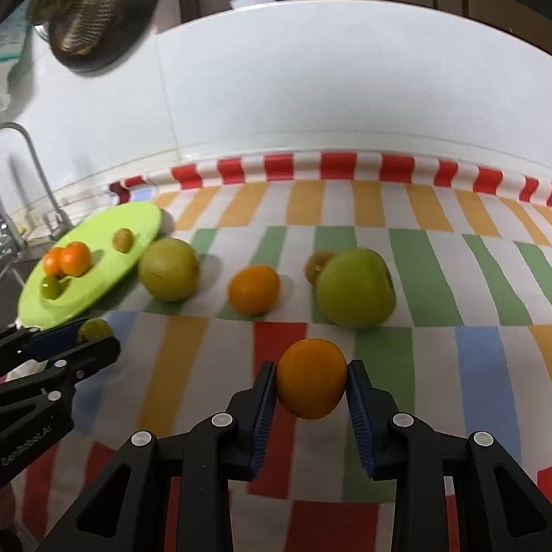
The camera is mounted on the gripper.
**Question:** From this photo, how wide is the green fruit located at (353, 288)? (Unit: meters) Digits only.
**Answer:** 0.046

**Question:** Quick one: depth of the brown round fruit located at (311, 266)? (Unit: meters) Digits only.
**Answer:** 0.193

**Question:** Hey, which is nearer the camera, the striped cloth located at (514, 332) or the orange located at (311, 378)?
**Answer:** orange

